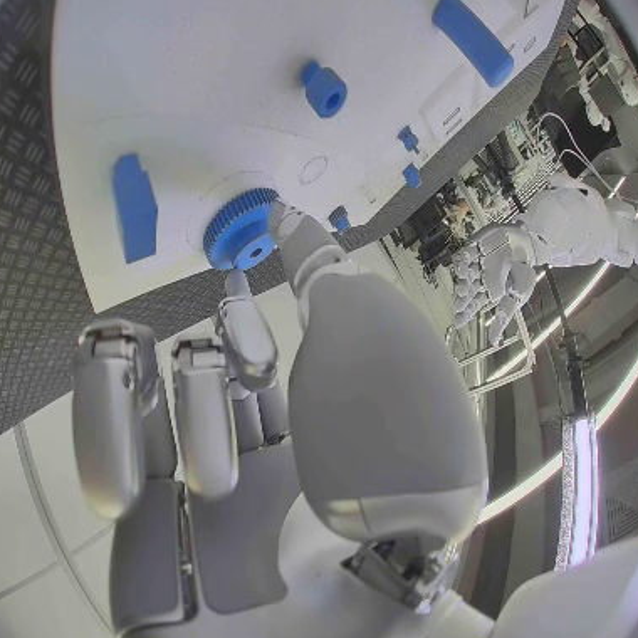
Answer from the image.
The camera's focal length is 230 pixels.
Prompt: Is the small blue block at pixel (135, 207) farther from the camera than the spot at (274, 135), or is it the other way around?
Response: Farther: the spot at (274, 135)

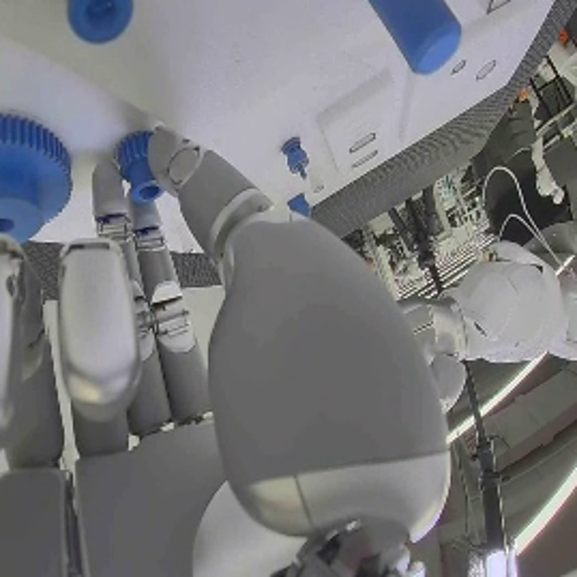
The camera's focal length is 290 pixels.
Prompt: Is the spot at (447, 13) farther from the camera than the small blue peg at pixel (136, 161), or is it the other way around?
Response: Farther: the small blue peg at pixel (136, 161)

